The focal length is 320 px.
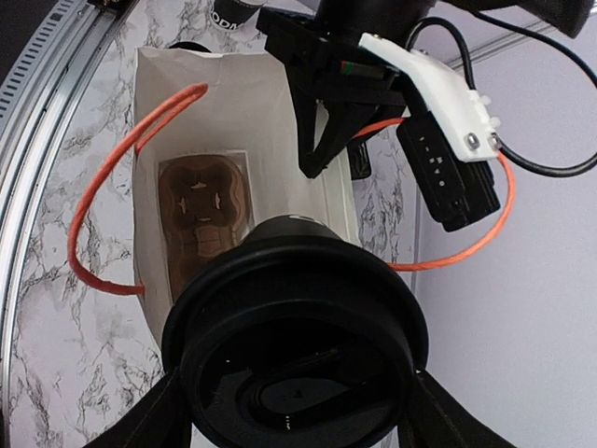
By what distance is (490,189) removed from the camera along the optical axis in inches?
4.36

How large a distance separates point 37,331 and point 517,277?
778 millimetres

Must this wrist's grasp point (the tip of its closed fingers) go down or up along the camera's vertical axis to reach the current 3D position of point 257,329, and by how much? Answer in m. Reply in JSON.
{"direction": "up", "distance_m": 0.025}

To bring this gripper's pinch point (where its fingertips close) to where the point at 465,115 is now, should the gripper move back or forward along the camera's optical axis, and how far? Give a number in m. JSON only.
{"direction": "forward", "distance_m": 0.020}

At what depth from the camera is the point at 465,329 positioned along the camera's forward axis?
57.2 centimetres

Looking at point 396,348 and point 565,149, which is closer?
point 396,348

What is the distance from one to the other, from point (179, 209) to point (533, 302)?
2.019 feet

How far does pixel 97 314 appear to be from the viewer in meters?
0.338

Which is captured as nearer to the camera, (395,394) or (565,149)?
(395,394)

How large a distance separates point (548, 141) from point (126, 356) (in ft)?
2.747

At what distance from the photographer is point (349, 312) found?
75 mm

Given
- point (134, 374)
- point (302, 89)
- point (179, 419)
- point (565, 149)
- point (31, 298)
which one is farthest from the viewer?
point (565, 149)

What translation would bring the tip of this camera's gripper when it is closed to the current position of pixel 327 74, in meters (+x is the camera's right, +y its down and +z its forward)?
(0.015, -0.116, 0.036)

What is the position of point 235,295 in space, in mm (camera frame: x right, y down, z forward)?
(-14, 19, 81)

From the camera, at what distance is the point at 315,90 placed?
0.136m

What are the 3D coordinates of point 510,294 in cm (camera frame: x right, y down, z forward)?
(42.5, 14.0, 51.2)

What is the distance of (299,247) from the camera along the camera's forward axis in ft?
0.279

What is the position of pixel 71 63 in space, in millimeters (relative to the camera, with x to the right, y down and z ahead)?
(-315, -226, 348)

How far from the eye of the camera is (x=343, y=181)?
0.205m

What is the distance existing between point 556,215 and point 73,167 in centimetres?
80.0

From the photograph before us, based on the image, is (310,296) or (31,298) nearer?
(310,296)

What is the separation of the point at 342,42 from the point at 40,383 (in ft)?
1.504

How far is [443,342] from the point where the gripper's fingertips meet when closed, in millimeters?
637

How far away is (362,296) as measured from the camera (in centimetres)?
8.2

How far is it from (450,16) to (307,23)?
745mm

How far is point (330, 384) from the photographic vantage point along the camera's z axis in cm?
8.3

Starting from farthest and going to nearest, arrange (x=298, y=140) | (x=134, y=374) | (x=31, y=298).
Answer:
(x=134, y=374)
(x=31, y=298)
(x=298, y=140)
